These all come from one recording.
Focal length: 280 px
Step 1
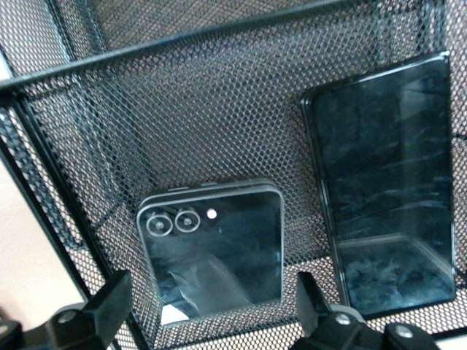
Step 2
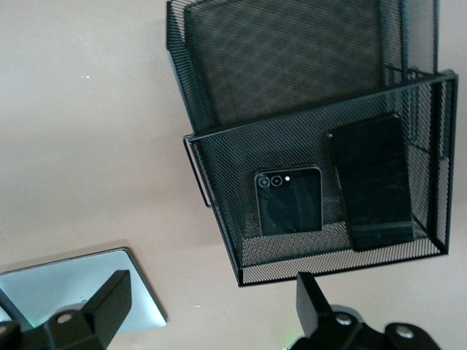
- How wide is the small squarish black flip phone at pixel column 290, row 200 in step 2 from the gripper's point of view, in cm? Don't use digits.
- Seven centimetres.
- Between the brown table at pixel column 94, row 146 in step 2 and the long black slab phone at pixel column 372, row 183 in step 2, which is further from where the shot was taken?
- The brown table.
